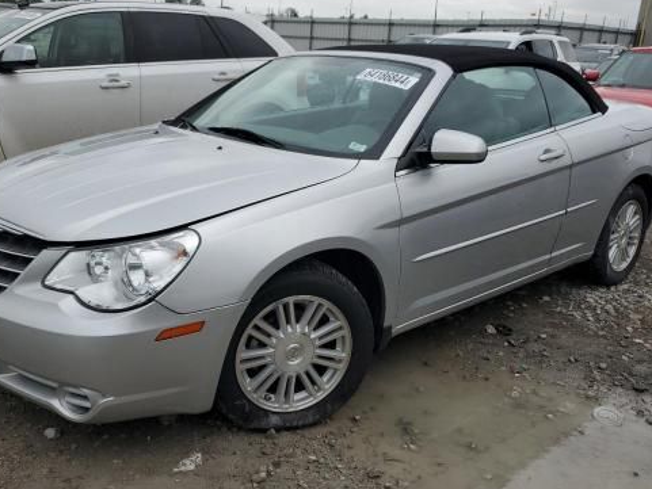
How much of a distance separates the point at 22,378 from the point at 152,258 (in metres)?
0.72

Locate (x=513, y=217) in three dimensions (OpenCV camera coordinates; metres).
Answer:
(0.98, -0.14, 3.92)

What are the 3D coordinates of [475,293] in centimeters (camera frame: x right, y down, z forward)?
(78, 25, 389)

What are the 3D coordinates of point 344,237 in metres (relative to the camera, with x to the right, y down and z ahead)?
(0.08, -0.03, 3.08)

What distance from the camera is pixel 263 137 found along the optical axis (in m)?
3.67

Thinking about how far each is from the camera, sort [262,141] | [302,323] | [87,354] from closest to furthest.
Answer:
[87,354] → [302,323] → [262,141]

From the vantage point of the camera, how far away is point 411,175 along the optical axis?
11.1 feet

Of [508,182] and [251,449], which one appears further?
[508,182]

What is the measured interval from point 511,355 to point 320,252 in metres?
1.56

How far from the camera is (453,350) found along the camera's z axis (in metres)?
4.12

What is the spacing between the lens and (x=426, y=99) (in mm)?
3615

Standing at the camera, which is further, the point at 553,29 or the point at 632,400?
the point at 553,29

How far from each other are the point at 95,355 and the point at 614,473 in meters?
2.12

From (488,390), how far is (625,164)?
1973 millimetres

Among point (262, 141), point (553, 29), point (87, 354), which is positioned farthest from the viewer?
point (553, 29)

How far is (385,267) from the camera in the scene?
3.29 metres

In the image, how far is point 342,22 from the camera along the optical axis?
3923 cm

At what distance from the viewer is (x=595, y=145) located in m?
4.51

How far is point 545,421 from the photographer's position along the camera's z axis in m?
3.45

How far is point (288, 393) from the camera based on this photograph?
3.16 metres

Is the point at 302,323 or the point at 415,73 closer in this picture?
the point at 302,323

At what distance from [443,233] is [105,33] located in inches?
152

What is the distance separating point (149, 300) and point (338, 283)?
84cm
